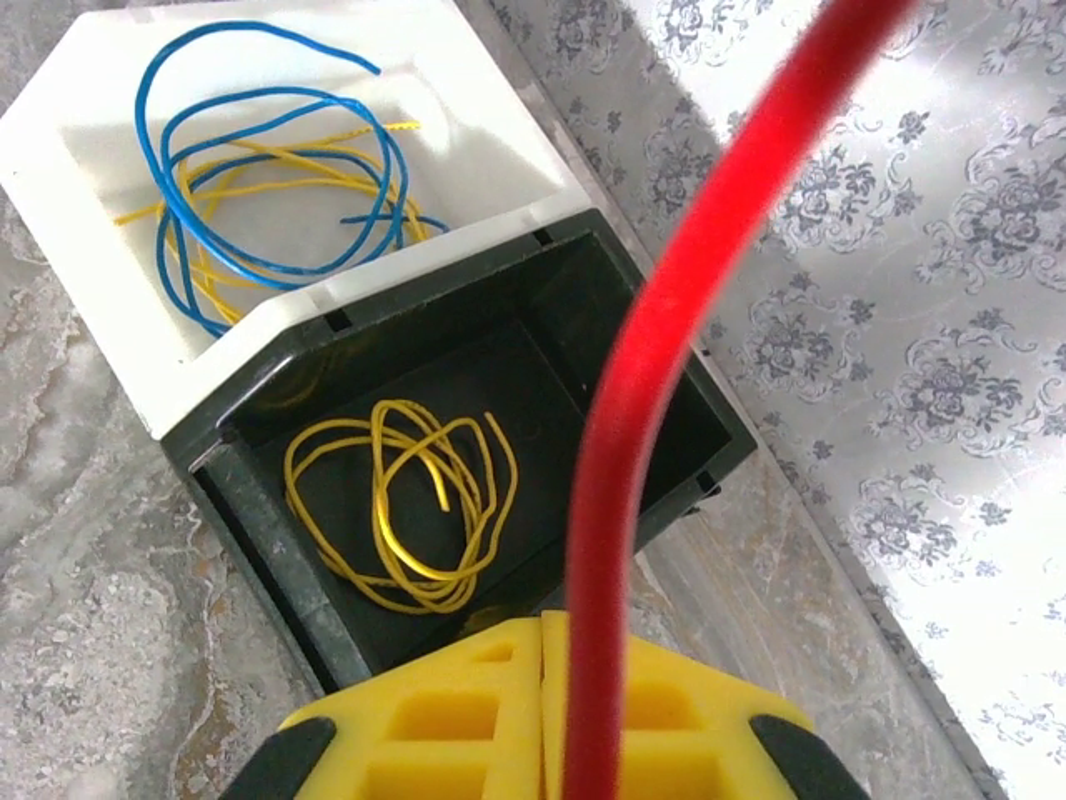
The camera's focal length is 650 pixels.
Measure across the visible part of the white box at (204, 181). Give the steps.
Physical size ~ 18.6 cm
Edge pixels: (52, 264), (476, 35)
Size in pixels = sqrt((476 - 52)**2 + (264 - 35)**2) = 482 px
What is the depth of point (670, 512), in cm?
23.3
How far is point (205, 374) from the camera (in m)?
0.206
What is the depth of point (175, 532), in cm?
23.4
